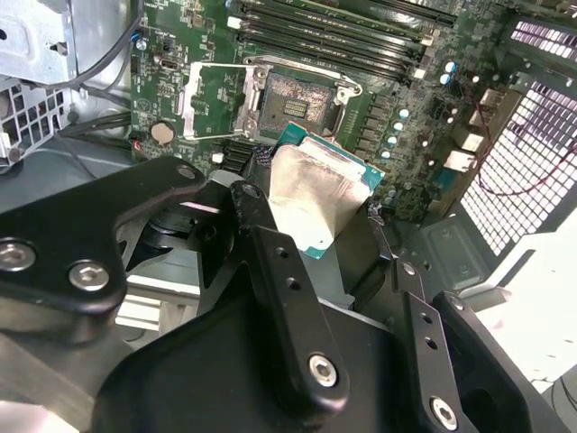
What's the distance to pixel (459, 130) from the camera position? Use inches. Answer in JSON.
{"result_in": 12.2}

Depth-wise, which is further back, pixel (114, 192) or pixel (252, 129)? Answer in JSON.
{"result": "pixel (252, 129)"}

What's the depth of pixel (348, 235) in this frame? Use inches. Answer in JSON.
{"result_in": 5.6}

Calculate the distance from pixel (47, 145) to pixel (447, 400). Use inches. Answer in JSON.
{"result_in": 15.1}

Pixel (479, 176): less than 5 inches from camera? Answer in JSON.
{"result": false}

